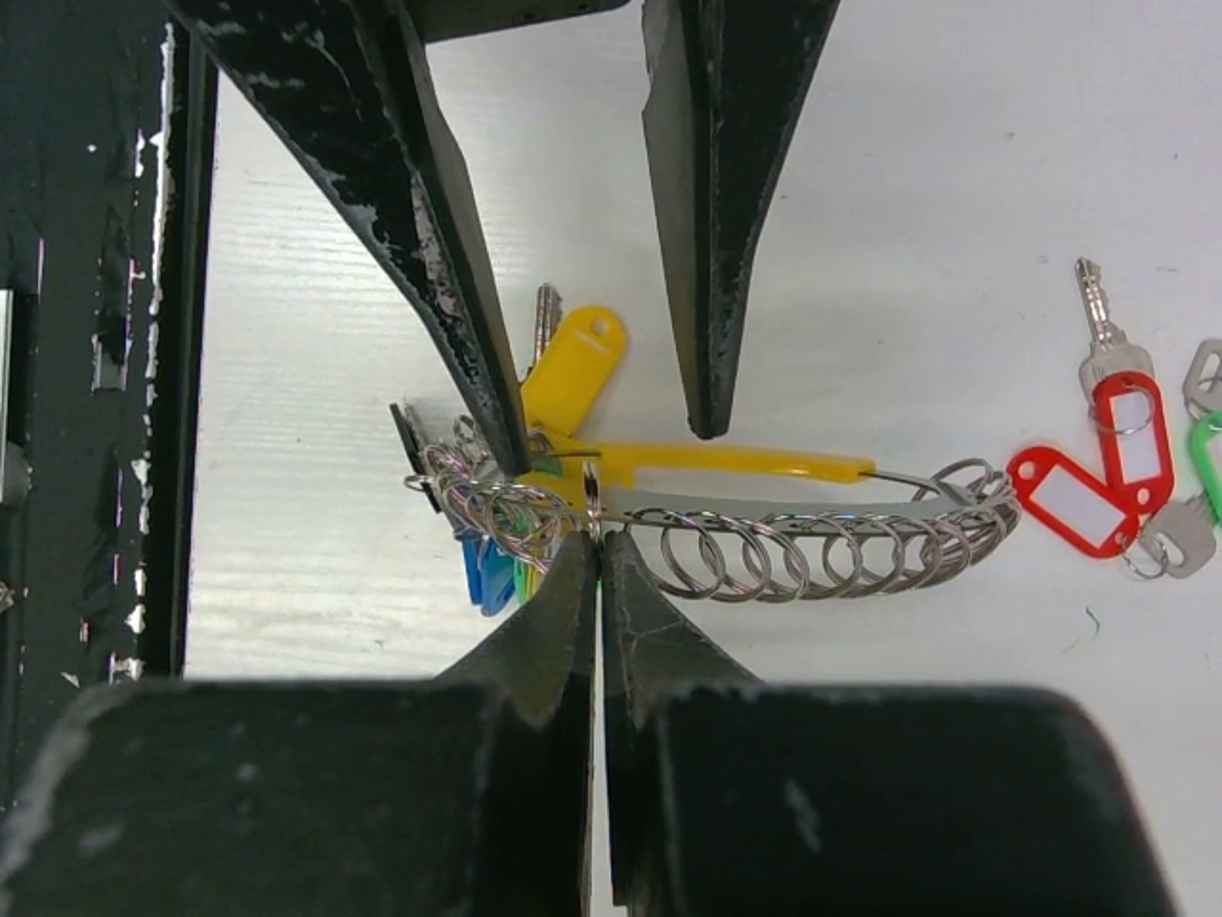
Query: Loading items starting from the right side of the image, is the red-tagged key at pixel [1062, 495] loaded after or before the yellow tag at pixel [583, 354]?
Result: before
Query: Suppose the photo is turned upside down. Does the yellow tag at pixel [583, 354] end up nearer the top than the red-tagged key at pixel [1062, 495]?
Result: no
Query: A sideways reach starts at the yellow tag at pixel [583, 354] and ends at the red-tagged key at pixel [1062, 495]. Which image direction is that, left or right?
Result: right
